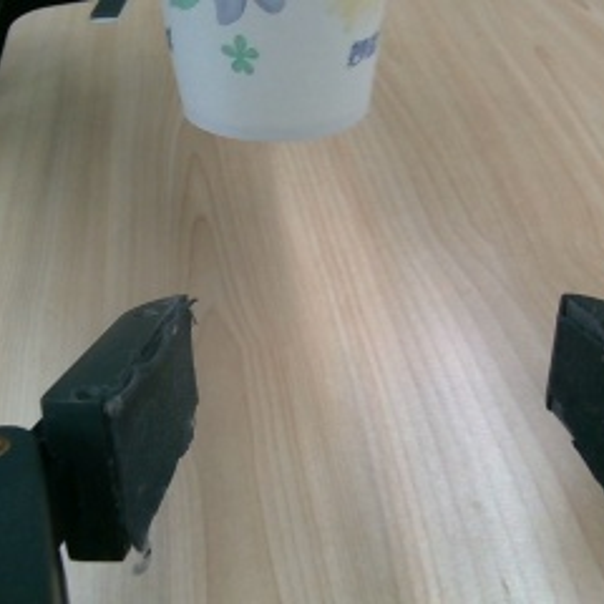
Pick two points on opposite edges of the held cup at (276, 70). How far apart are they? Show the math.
Physical span ≈ 5.0 cm
Endpoints: (174, 70), (373, 70)
Apparent span = 373 − 174 = 199 px
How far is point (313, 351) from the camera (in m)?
0.222
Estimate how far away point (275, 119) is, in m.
0.134
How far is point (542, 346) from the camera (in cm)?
21.8
